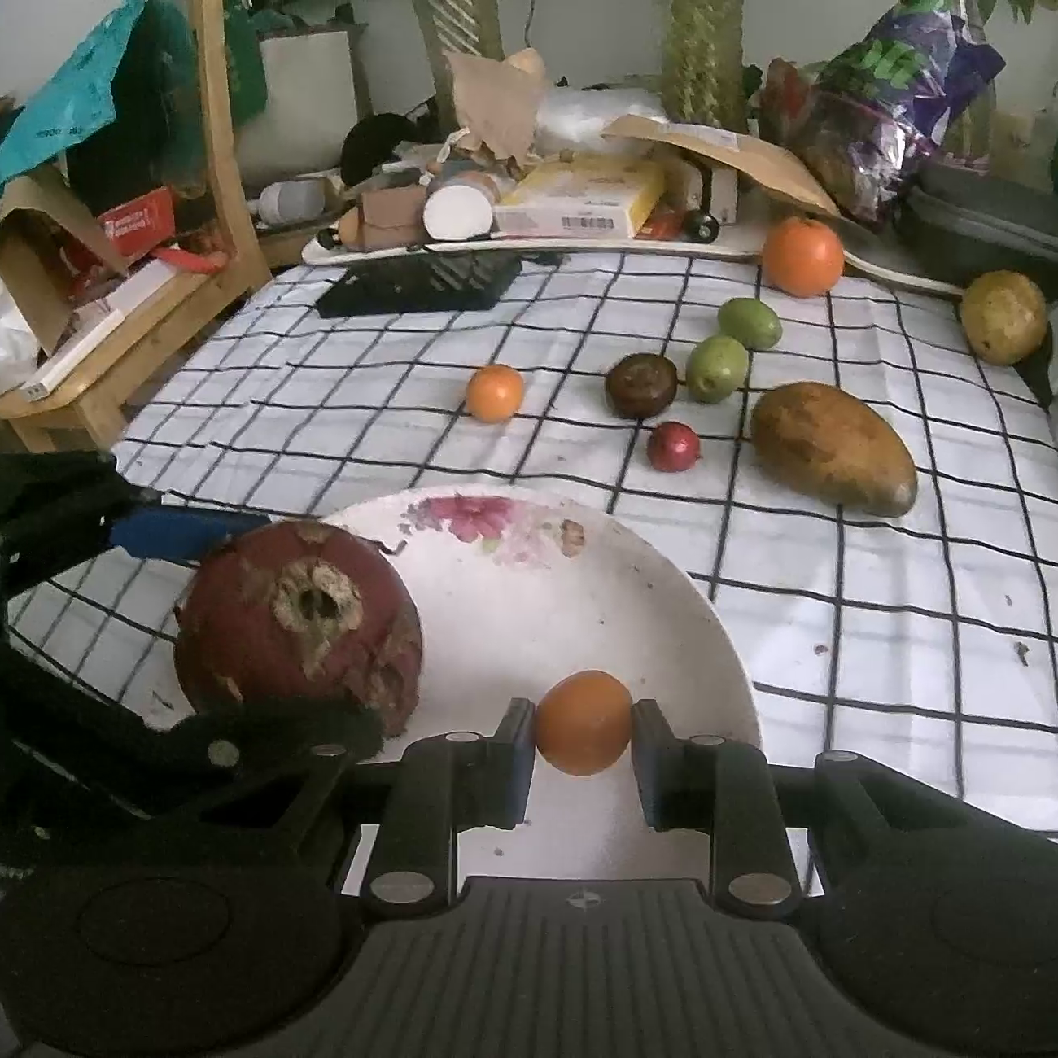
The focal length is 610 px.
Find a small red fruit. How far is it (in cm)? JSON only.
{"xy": [674, 446], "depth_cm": 24.8}
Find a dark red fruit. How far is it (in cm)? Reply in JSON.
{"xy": [299, 608], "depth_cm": 14.1}
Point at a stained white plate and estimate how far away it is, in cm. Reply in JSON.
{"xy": [530, 589], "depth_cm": 21.5}
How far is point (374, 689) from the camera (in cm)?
15.0
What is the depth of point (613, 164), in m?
0.420
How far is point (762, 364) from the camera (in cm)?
29.8
